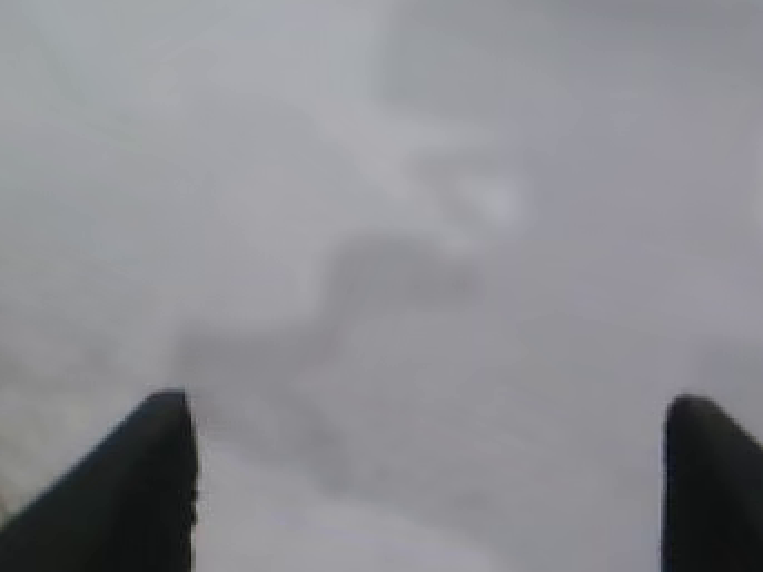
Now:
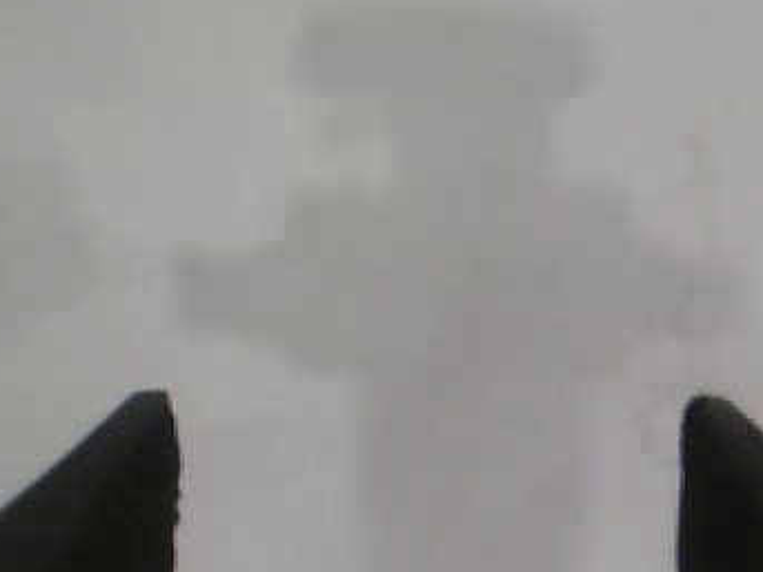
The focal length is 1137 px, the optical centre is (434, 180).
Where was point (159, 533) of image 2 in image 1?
on the gripper
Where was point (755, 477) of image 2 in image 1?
on the gripper
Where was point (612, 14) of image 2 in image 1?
out of view
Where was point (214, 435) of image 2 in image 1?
out of view
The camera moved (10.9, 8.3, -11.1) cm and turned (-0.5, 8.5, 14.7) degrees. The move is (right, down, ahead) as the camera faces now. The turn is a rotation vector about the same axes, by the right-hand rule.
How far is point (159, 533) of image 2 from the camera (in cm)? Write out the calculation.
In image 1: it moves with the camera, so can't triangulate
Depth by eye: about 11.3 cm
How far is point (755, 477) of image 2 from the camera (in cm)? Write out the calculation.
In image 1: it moves with the camera, so can't triangulate
Depth by eye: about 10.1 cm
